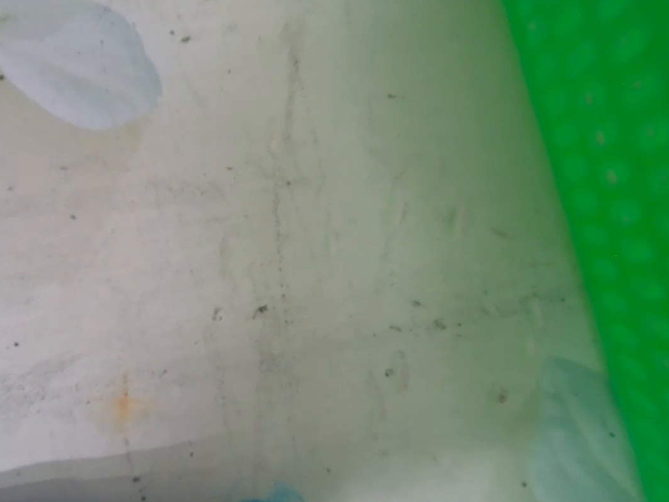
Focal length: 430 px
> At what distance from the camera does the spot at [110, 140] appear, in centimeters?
10.6
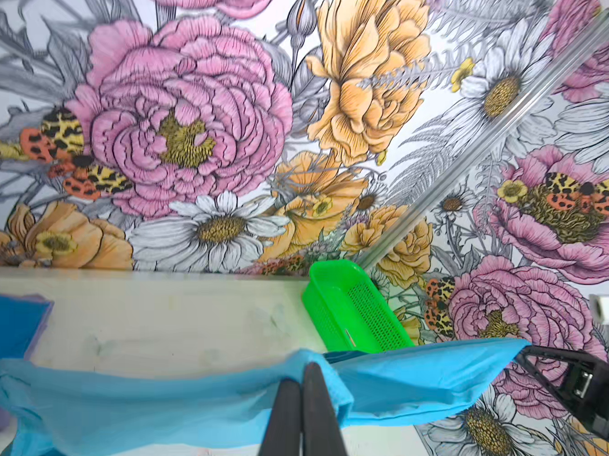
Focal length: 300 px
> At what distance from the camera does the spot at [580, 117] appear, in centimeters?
70.2
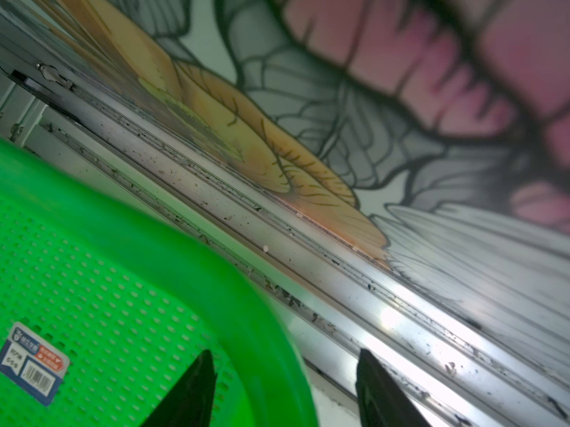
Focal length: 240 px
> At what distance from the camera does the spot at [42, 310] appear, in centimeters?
17.5
